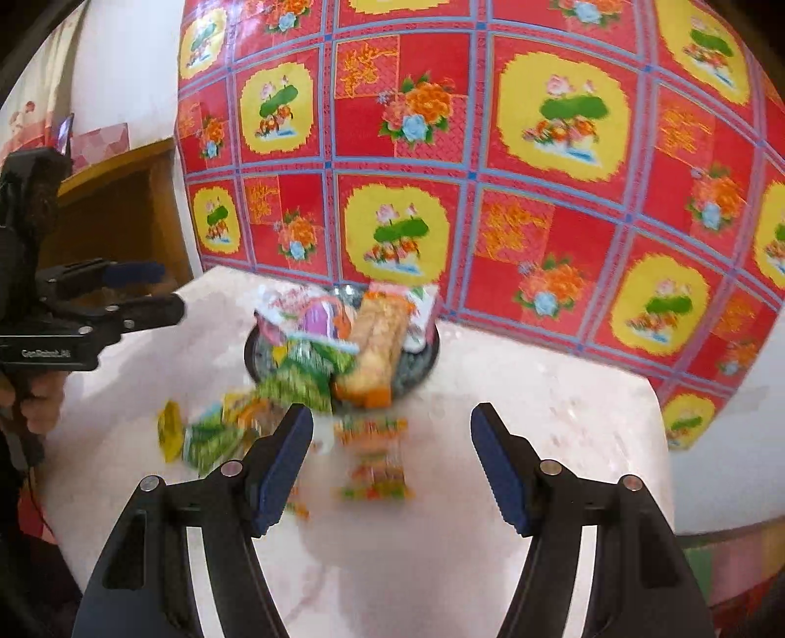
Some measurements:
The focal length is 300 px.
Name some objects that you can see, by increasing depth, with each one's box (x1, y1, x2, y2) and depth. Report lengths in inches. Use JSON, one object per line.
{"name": "green snack packet", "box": [182, 404, 244, 478], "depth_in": 5.9}
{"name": "yellow candy wrapper", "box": [157, 400, 184, 463], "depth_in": 6.7}
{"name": "green snack packet", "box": [257, 340, 354, 414], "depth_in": 7.3}
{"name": "yellow candy wrapper", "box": [221, 391, 255, 425], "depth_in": 7.7}
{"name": "yellow candy wrapper", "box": [272, 344, 288, 367], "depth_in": 9.0}
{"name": "orange bread package", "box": [334, 292, 412, 408], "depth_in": 9.0}
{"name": "dark round plate", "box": [244, 285, 440, 413], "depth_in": 9.7}

